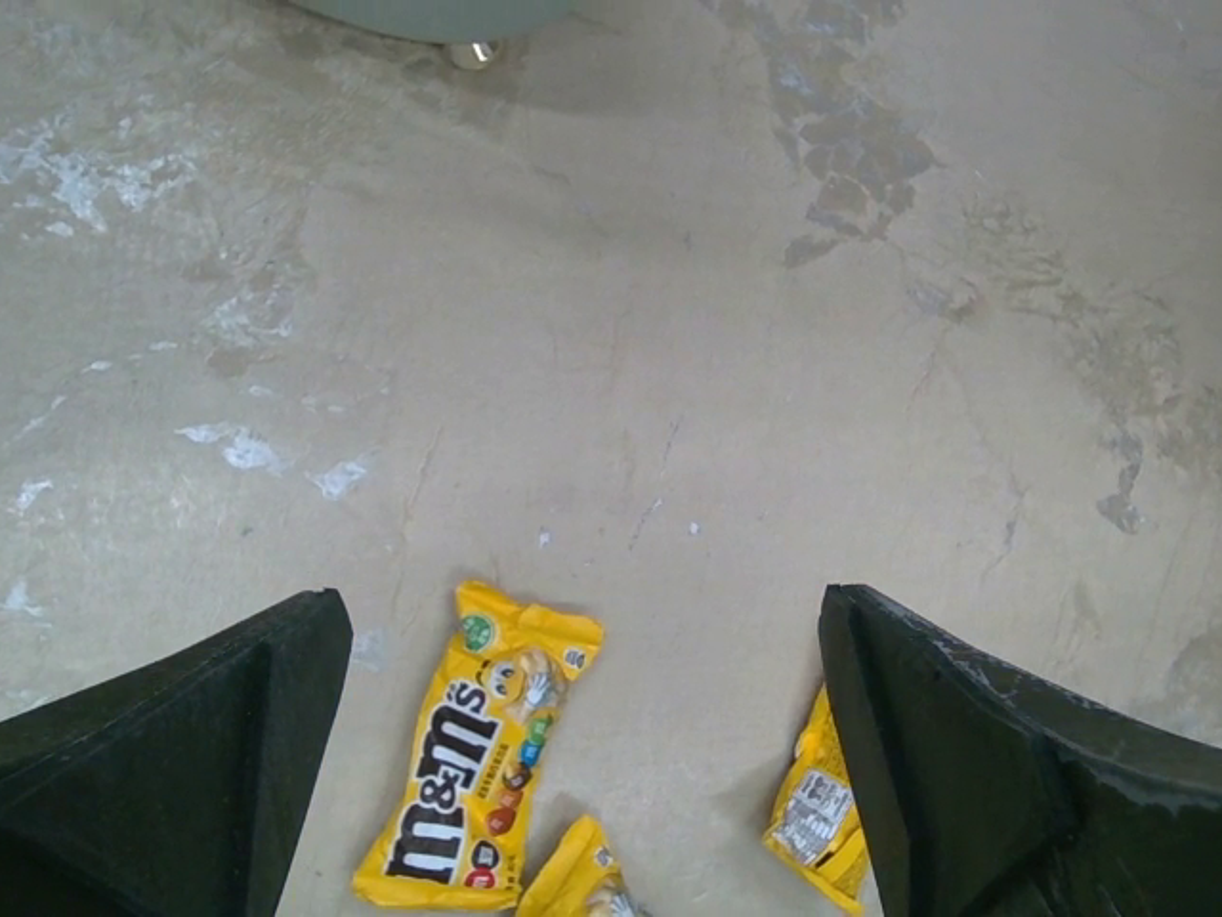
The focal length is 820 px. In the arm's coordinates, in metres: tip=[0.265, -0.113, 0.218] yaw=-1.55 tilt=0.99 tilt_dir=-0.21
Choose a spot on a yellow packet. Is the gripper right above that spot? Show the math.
Yellow packet: at (445, 858)
Spot straight below the gripper: (442, 580)
Offset right in the image ≈ 0.002 m
Offset up in the image ≈ -0.106 m
Image right, in the arm's axes = (cos(yaw), sin(yaw)) = (cos(-1.55), sin(-1.55)) = (0.021, -1.000)
Image up, in the arm's axes = (-sin(yaw), cos(yaw)) = (1.000, 0.021)
Move = offset right × image right + offset up × image up = 0.002 × (0.021, -1.000) + (-0.106) × (1.000, 0.021) = (-0.106, -0.004) m
Target = tip + move = (0.265, -0.113) + (-0.106, -0.004) = (0.159, -0.117) m
Length of the move = √((-0.106)² + (-0.004)²) = 0.106 m
Lined up (within 0.02 m)? 0.106 ≥ 0.02, so no
